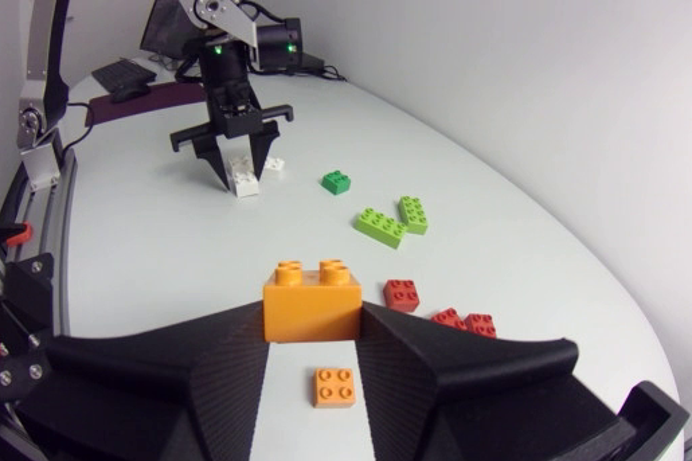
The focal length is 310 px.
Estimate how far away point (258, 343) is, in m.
0.085
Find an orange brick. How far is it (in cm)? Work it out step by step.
Position in the image: (312, 297)
Opposite edges: (264, 302), (361, 299)
Span in pixels = √((361 − 264)² + (302 − 299)²) = 97 px
True span ≈ 3.0 cm
Distance from the camera = focal length × true span / span in pixels = 310 × 3.0 / 97 = 9.6 cm
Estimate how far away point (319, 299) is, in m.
0.093
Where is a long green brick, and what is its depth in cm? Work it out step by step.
Position in the image: (378, 226)
Opposite edges: (359, 216), (401, 237)
Span in pixels = √((401 − 359)² + (237 − 216)²) = 47 px
True span ≈ 6.1 cm
Distance from the camera = focal length × true span / span in pixels = 310 × 6.1 / 47 = 40.2 cm
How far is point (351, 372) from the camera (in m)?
0.236
